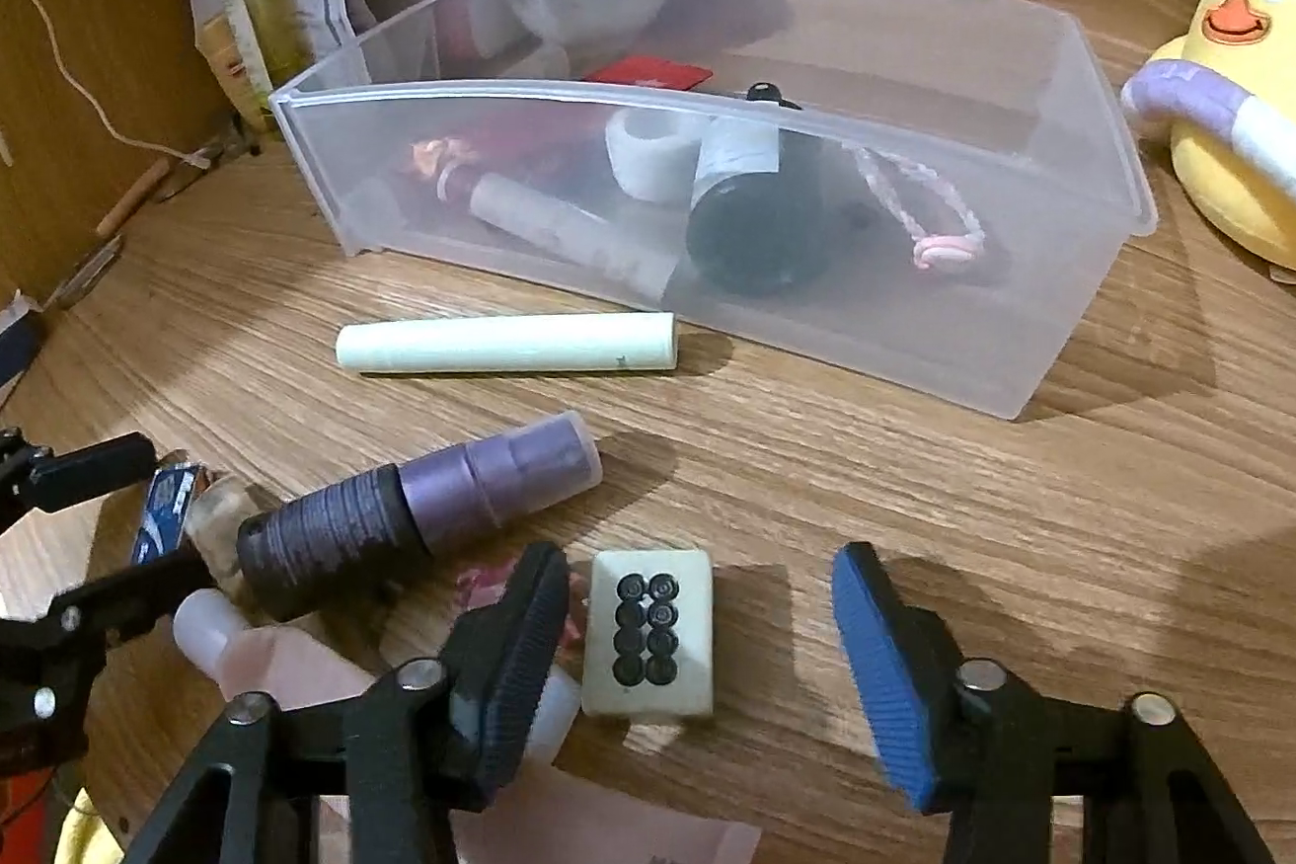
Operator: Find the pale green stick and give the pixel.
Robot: 510,343
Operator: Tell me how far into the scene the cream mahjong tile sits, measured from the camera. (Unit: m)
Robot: 0.11 metres.
